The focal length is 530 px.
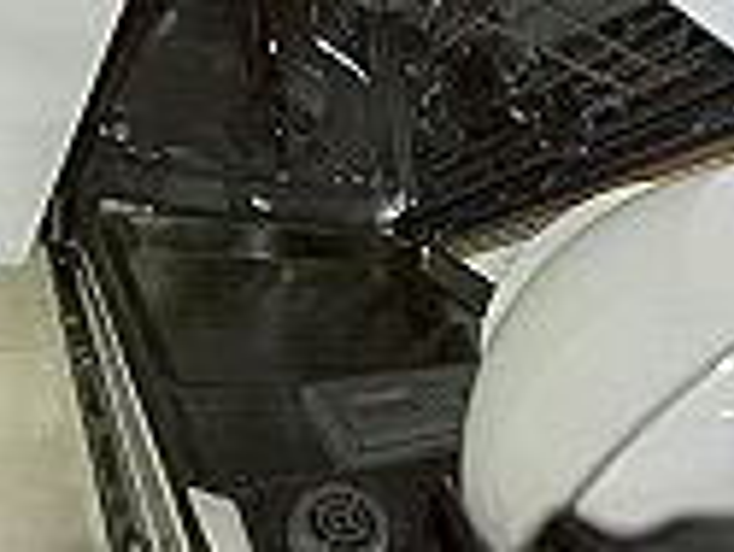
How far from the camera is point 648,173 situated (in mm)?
595

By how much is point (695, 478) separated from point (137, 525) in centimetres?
31.4

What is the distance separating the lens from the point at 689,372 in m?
0.140

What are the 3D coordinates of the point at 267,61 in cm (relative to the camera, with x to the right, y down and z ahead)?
(-16.0, -34.6, 86.6)

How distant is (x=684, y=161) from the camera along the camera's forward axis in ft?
1.872

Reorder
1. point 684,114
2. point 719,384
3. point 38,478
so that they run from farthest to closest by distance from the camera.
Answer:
point 38,478
point 684,114
point 719,384

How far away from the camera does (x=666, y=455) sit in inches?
5.56

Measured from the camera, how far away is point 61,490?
770 mm

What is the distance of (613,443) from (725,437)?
28 millimetres

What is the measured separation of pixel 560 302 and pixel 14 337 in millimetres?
822

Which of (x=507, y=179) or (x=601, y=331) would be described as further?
(x=507, y=179)

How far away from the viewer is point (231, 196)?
797mm

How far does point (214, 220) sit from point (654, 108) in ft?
1.823

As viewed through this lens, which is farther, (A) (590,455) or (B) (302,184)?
(B) (302,184)

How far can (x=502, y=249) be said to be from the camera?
0.823 m

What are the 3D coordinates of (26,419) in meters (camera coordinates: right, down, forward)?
(-0.477, 0.202, 0.765)

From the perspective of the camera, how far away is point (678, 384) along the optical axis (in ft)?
0.463

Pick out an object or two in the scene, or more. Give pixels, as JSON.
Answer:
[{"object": "open dishwasher door", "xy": [261, 314]}, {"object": "panel", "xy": [384, 408]}]
